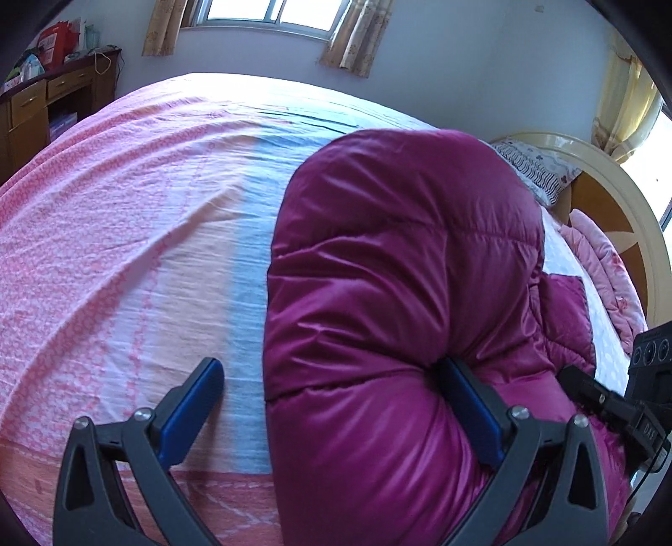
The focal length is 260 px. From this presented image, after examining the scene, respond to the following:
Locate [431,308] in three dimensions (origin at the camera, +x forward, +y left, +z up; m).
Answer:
(0.103, -0.044, -0.010)

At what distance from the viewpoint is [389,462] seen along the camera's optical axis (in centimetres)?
7.0

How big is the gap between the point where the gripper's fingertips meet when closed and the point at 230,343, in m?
0.06

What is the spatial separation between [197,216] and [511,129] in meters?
2.02

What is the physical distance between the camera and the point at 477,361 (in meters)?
0.12

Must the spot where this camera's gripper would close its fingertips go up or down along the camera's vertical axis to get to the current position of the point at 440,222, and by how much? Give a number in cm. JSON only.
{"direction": "up", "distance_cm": 6.4}

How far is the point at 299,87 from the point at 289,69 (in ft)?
3.27

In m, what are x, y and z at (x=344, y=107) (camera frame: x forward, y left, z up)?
(0.577, -0.044, 0.483)

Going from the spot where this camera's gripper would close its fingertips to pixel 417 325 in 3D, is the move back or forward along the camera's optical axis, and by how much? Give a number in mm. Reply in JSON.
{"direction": "back", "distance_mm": 31}

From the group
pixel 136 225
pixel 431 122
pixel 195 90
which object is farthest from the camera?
pixel 431 122

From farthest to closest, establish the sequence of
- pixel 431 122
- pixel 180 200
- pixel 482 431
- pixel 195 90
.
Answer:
1. pixel 431 122
2. pixel 195 90
3. pixel 180 200
4. pixel 482 431

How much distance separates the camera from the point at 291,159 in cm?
26.1

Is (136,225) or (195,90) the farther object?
(195,90)

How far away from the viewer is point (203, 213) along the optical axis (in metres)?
0.18

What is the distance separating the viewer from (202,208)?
18.3cm

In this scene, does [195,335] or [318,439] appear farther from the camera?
[195,335]

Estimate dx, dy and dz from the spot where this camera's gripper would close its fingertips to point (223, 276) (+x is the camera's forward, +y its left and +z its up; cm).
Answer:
(3.0, 6.9, 4.1)

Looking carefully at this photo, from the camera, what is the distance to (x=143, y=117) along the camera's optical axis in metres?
0.24

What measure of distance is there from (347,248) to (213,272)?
3.95 inches

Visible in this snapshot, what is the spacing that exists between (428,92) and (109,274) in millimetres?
2265

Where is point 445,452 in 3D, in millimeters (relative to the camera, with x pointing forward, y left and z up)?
(76, -45, -65)

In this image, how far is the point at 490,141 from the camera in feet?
4.57

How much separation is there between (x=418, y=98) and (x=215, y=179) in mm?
2088

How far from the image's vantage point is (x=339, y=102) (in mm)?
631

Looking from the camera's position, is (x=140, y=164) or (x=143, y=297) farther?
(x=140, y=164)

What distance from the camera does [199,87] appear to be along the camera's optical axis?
433 millimetres

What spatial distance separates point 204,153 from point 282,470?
0.904 feet
